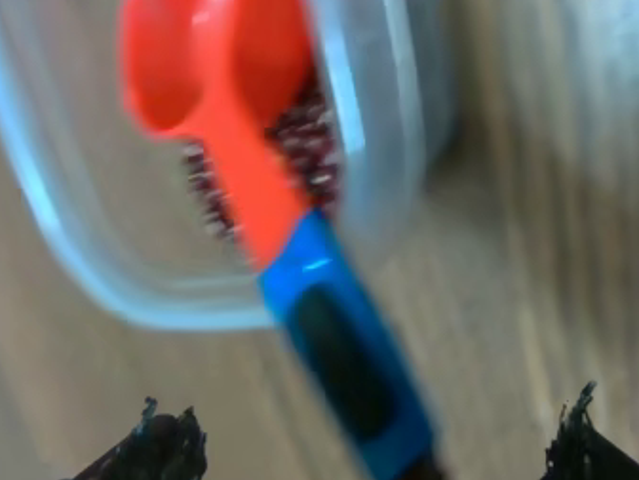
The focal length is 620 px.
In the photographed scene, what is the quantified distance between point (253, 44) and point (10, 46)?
0.078 metres

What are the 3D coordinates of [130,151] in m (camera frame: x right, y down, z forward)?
(-0.079, -0.038, 0.269)

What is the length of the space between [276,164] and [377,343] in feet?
0.132

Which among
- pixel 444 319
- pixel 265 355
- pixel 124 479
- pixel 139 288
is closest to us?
pixel 124 479

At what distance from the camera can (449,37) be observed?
0.165 meters

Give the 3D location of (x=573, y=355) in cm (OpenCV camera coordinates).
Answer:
(7.4, 3.4, 17.4)

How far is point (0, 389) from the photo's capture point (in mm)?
432

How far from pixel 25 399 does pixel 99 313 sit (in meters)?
0.139

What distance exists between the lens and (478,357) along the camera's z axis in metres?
0.194

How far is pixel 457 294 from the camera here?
0.630 feet

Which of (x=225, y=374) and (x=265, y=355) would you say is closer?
(x=265, y=355)

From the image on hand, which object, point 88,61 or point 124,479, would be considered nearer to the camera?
point 124,479

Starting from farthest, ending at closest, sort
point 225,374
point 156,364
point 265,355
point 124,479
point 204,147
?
1. point 156,364
2. point 225,374
3. point 265,355
4. point 204,147
5. point 124,479

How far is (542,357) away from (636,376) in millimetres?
26

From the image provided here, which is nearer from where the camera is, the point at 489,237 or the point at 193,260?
the point at 489,237

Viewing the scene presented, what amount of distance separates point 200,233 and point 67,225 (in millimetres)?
87

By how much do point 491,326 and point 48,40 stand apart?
8.85 inches

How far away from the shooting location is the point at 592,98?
0.488ft

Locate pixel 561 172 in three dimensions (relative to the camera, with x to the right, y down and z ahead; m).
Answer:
(0.065, -0.018, 0.159)

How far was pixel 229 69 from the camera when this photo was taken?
0.425ft

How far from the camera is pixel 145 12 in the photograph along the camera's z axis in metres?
0.168

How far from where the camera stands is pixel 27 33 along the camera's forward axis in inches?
11.31

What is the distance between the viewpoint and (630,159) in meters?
0.147
